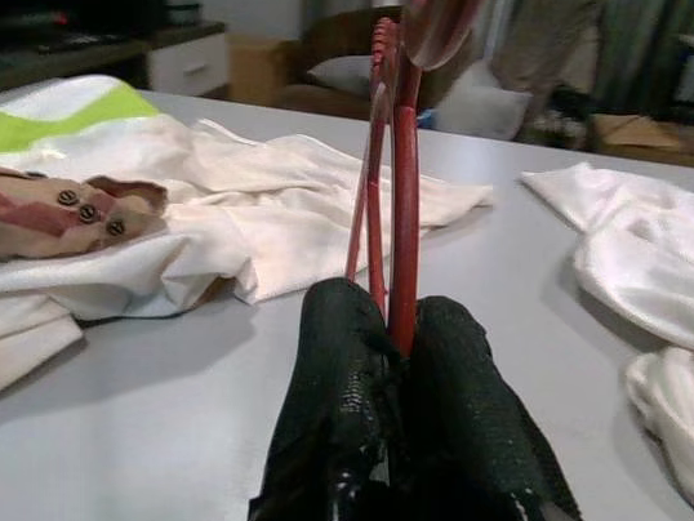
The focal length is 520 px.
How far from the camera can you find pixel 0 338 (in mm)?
266

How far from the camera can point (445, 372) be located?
72 millimetres

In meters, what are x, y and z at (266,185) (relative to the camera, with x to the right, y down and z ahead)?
(-0.075, -0.069, 0.485)

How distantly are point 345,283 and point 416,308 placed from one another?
0.52 inches

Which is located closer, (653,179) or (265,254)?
(265,254)

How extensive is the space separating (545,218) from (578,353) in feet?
0.605

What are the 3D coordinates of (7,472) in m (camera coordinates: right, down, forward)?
(-0.146, 0.091, 0.223)

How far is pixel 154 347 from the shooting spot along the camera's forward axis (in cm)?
29.4

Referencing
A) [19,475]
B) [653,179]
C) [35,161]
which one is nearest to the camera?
[19,475]

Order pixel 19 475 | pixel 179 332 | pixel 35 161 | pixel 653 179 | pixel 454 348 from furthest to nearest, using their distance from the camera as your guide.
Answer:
1. pixel 653 179
2. pixel 35 161
3. pixel 179 332
4. pixel 19 475
5. pixel 454 348

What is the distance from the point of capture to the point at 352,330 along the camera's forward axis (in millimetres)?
76

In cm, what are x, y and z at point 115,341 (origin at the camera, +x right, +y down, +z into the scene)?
(-13.2, 4.6, 29.7)

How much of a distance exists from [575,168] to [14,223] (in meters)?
0.480

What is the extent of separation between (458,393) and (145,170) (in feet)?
1.356

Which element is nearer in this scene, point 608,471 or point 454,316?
point 454,316

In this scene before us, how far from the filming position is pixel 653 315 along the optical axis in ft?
1.018

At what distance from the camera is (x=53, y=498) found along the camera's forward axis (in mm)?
215

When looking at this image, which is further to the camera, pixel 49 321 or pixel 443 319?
pixel 49 321

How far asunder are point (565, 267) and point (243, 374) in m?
0.256

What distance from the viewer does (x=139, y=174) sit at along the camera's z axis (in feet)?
1.384

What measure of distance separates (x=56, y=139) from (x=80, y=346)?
0.760 feet

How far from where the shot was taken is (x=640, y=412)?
0.267m

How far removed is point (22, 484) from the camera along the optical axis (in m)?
0.219
